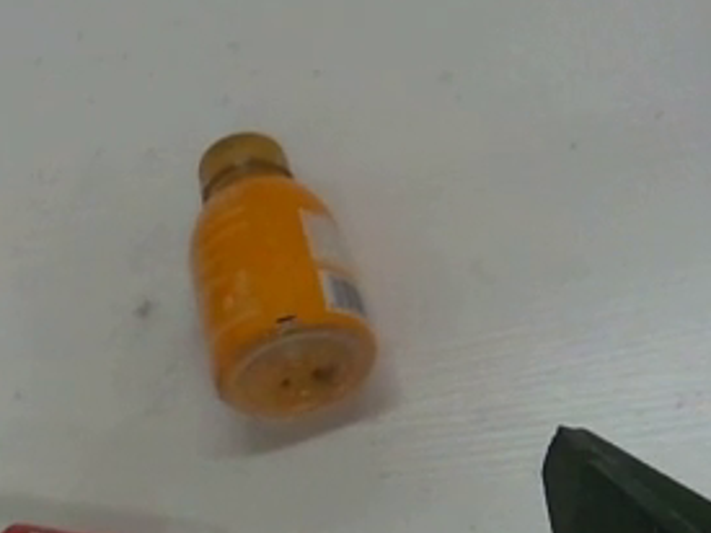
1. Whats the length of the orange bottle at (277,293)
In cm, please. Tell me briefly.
Around 12.0 centimeters, longest side.
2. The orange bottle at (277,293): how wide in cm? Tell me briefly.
5.8 centimeters or so.
